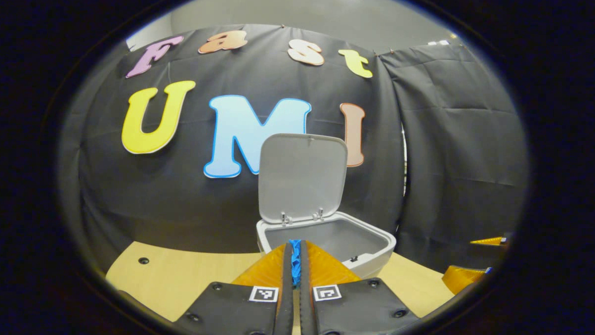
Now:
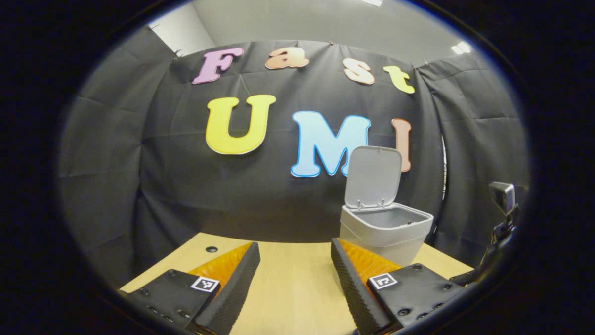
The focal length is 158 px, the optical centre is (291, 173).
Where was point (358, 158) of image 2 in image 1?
[276, 151]
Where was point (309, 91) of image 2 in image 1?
[238, 73]
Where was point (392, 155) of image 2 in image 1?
[331, 145]
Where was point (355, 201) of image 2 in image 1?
[278, 213]
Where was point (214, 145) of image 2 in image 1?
[127, 144]
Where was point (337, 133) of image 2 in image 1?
[265, 121]
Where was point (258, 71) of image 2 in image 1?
[188, 57]
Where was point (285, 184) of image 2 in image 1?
[201, 187]
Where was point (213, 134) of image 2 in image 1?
[128, 131]
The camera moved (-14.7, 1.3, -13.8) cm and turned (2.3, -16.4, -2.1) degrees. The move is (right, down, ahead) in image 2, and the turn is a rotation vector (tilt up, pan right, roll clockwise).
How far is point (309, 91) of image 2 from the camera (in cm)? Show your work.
Match in image 1: (238, 73)
Lens distortion: too large to triangulate
Depth ≈ 71.4 cm
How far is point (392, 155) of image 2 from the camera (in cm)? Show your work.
Match in image 1: (331, 145)
Lens distortion: too large to triangulate
Depth ≈ 47.1 cm
